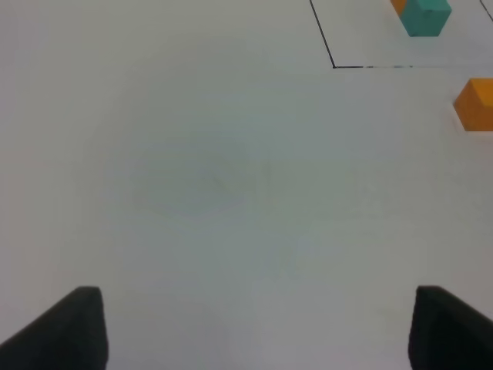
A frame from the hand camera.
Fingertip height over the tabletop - 23.1 cm
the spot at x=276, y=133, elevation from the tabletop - 0.0 cm
